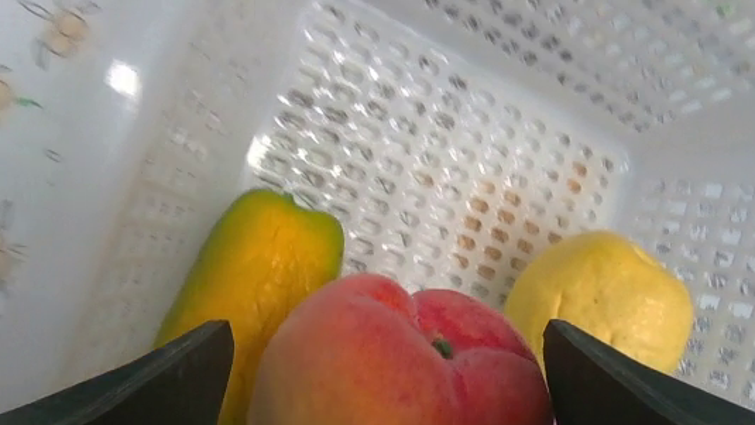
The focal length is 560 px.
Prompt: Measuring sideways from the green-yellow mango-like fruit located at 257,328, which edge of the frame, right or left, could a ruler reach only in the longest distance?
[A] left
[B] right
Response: [B]

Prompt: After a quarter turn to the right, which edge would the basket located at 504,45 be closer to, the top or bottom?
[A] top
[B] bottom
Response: [B]

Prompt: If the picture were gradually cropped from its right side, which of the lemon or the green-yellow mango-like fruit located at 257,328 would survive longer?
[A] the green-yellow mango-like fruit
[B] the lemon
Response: [A]

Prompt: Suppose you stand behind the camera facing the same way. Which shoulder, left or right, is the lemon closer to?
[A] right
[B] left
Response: [A]

